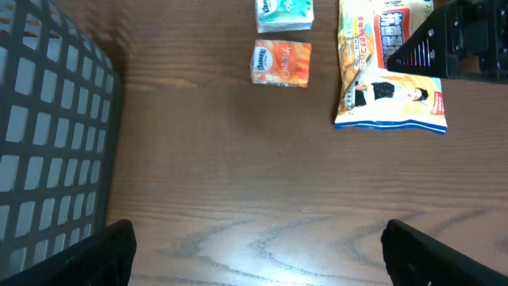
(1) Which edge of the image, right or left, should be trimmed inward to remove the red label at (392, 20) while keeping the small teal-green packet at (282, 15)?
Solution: right
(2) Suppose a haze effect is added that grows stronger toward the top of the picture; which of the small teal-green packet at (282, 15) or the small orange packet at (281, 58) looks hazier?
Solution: the small teal-green packet
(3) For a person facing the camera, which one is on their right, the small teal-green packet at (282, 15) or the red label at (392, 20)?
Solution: the small teal-green packet
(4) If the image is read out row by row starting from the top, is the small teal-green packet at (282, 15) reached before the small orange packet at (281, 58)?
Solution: yes
